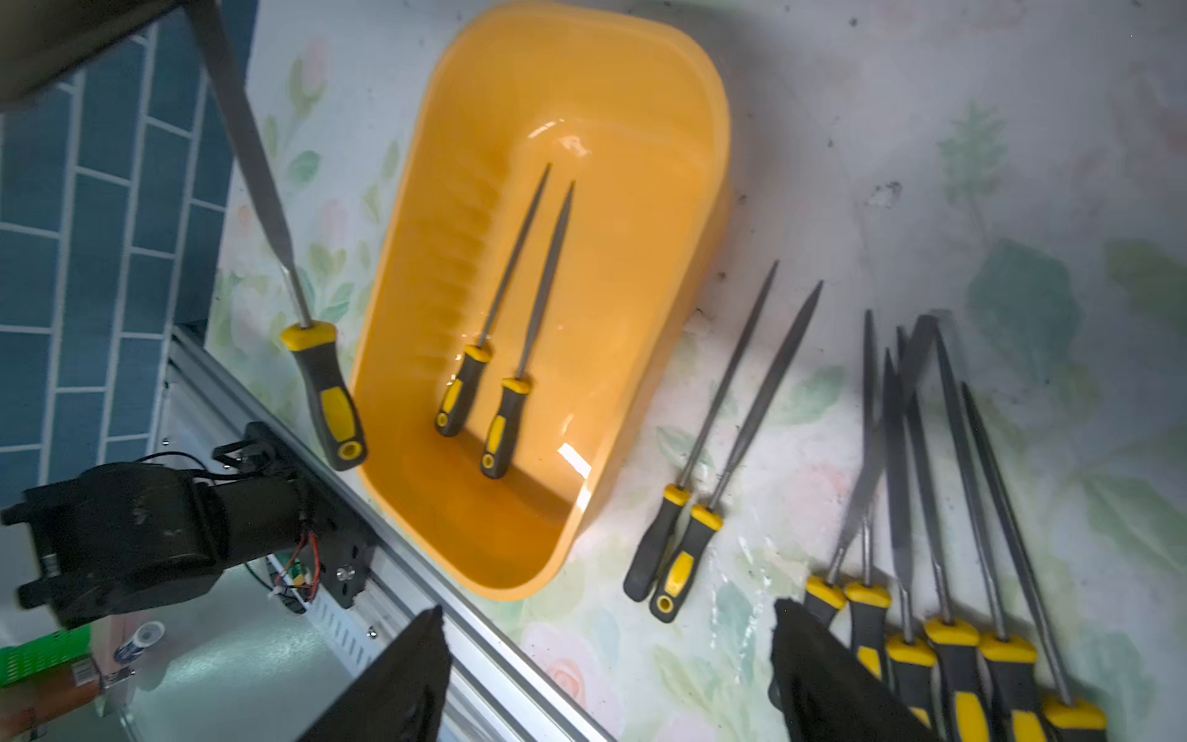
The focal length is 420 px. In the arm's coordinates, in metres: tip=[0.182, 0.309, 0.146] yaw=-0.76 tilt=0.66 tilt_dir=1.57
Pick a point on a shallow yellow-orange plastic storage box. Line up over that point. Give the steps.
Shallow yellow-orange plastic storage box: pixel (591, 91)
Where the gripper would land: (718, 486)
Gap right in the picture ≈ -0.068 m
Gap up in the picture ≈ 0.201 m
Picture right, in the arm's axes = (cos(yaw), sin(yaw)) = (cos(-0.76), sin(-0.76)) = (0.725, -0.689)
Picture up, in the arm's axes = (-sin(yaw), cos(yaw)) = (0.689, 0.725)
Move = gap right × picture right + gap up × picture up = -0.068 × (0.725, -0.689) + 0.201 × (0.689, 0.725) = (0.089, 0.193) m
New position = tip + move = (0.182, 0.309) + (0.089, 0.193) = (0.271, 0.502) m
Length of the move = √(0.089² + 0.193²) = 0.213 m
Lined up to begin with (within 0.02 m)? 0.213 ≥ 0.02, so no
